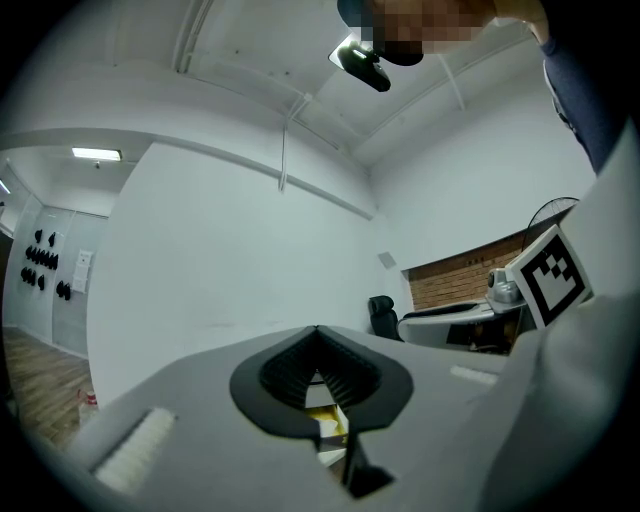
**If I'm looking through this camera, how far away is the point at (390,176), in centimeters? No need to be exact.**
That's 195 cm.

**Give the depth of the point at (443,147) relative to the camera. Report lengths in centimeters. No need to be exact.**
The point at (443,147) sits about 134 cm away.

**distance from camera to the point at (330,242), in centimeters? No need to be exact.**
The point at (330,242) sits about 129 cm away.

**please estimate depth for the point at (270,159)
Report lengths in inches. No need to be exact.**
Its depth is about 43 in.

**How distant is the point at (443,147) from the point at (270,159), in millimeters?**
They're about 2073 mm apart.

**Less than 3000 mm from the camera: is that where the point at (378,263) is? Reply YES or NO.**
YES

